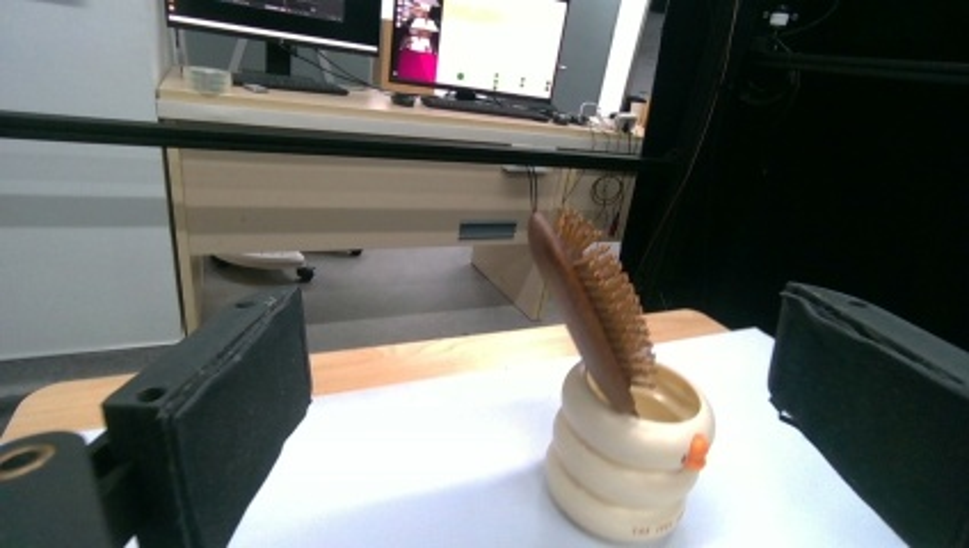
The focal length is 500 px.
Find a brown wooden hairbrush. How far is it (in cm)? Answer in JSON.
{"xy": [579, 268], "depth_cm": 26.2}
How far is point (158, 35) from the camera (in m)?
1.19
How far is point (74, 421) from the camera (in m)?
0.39
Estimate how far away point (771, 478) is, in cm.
41.4
